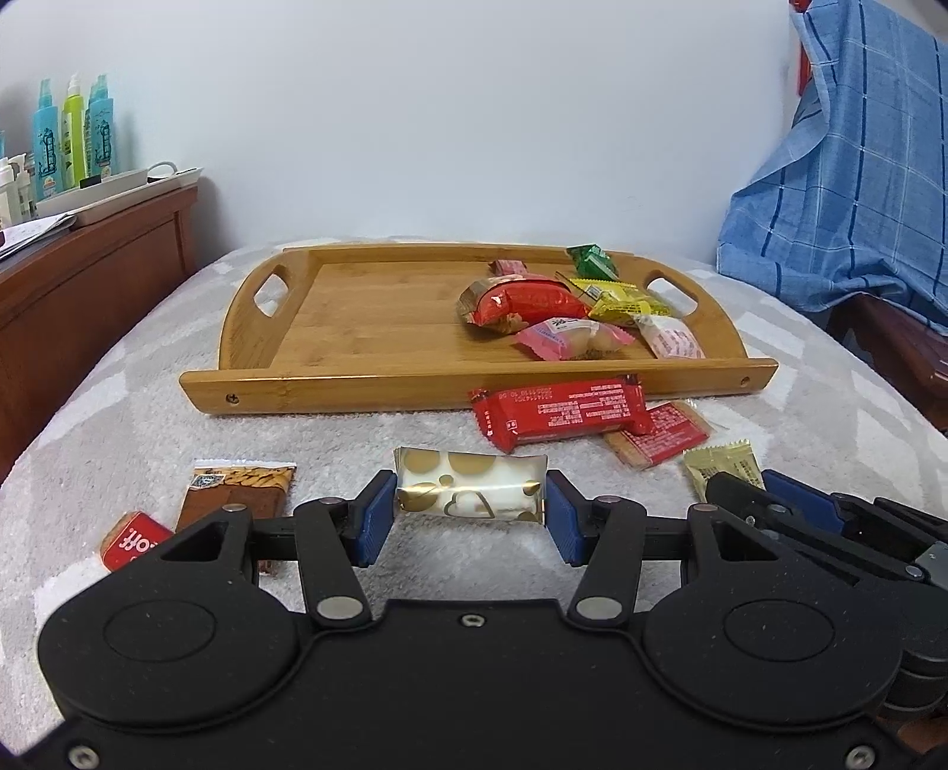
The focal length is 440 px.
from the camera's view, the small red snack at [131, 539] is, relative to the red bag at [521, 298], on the left.
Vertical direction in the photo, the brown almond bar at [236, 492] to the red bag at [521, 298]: up.
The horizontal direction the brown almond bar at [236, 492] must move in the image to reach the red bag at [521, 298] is right.
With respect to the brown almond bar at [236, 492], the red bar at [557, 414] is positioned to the right in the frame.
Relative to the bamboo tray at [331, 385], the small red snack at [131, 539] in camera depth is closer.
